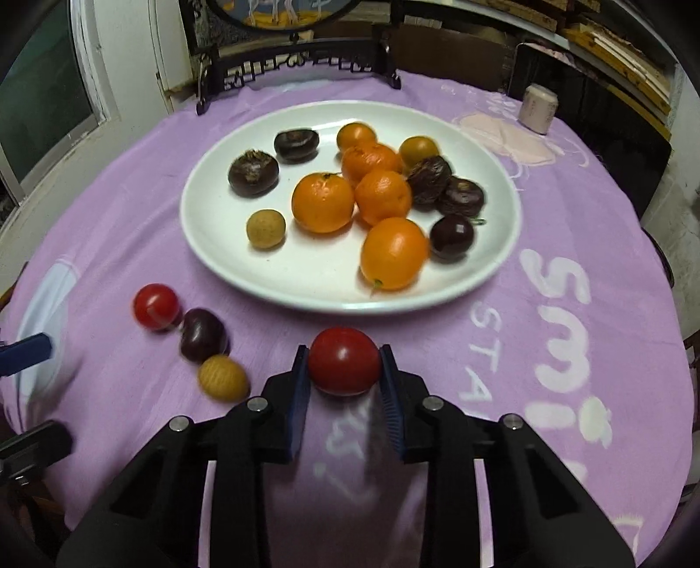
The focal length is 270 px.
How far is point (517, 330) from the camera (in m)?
0.142
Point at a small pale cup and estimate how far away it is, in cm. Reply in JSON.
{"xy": [537, 108], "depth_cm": 30.1}
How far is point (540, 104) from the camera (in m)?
0.291
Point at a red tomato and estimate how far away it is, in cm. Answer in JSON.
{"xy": [344, 361], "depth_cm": 10.2}
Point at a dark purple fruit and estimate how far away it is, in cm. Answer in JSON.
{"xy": [204, 334], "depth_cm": 11.9}
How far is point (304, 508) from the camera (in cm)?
9.3
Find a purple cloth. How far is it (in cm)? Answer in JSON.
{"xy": [547, 350], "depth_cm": 13.2}
